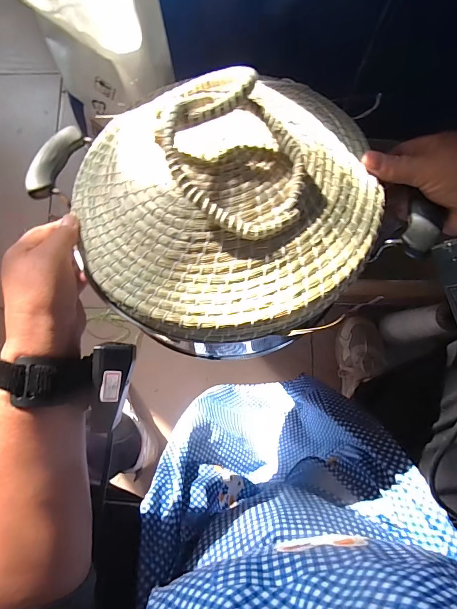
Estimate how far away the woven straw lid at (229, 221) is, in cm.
28.5
